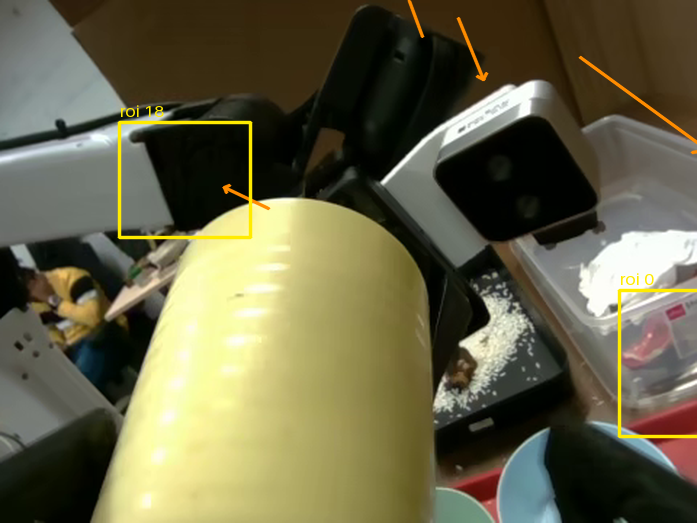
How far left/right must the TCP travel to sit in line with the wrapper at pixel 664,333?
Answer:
About 25.9 cm right.
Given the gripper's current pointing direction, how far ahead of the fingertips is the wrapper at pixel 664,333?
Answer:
It's 24.0 cm.
